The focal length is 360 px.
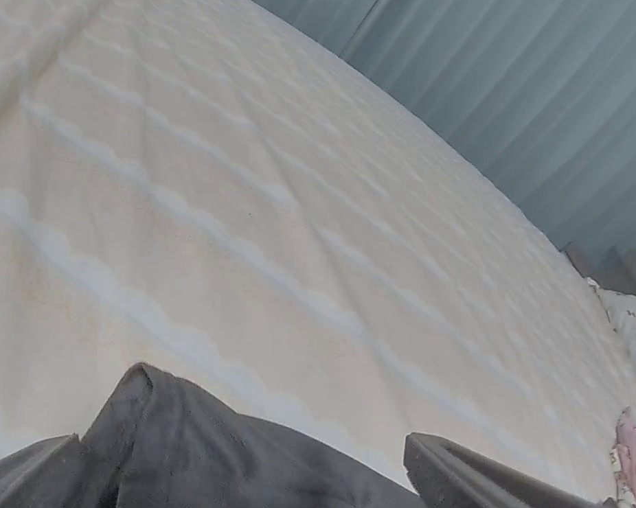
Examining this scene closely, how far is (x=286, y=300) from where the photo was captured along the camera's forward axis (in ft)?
0.684

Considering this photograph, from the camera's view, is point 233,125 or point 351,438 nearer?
point 351,438

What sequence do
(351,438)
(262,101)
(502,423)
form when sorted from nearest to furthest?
(351,438), (502,423), (262,101)

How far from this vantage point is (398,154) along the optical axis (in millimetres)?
587

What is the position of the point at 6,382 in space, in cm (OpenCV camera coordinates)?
(-10.8, 4.6, 9.1)

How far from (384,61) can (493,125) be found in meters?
0.471

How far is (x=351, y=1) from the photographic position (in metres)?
1.139

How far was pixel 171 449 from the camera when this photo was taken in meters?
0.102

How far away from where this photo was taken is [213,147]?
26.8 cm

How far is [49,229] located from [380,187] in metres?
0.356

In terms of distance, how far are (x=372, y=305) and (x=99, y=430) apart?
20.0 centimetres

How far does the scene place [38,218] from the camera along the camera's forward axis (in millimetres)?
138

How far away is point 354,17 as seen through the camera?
116.7 cm

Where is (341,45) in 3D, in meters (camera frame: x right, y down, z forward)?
(0.112, -0.764, 1.228)

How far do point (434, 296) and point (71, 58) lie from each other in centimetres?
39.3

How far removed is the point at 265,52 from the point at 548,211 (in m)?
1.385

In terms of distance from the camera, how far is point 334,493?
0.129 meters

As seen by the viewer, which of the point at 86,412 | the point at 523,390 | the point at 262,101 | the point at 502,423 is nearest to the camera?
the point at 86,412

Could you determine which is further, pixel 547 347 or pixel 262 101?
pixel 547 347

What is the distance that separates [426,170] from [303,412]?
561 millimetres

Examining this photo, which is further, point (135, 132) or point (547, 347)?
point (547, 347)

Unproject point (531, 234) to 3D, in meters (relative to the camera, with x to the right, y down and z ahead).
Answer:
(0.617, -0.058, 0.979)

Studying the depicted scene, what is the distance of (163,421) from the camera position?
106 millimetres
